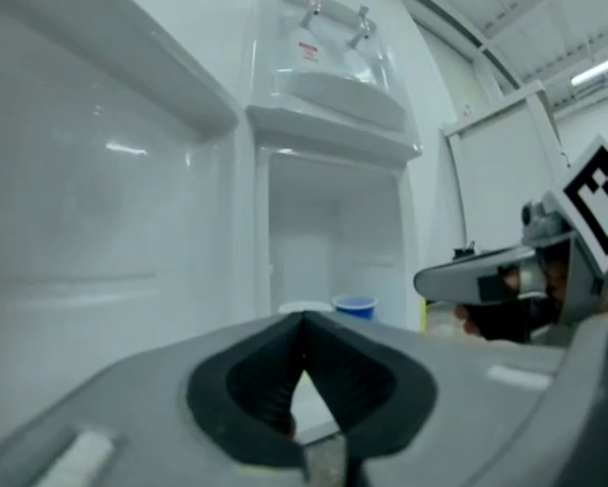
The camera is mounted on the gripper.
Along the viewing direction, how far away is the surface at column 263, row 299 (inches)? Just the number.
8.6
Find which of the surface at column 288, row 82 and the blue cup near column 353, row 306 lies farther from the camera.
blue cup near column 353, row 306
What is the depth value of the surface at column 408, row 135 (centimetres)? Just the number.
27.6
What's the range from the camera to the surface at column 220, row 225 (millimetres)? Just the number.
170
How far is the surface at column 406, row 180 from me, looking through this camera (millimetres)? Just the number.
325
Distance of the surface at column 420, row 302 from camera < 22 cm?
no
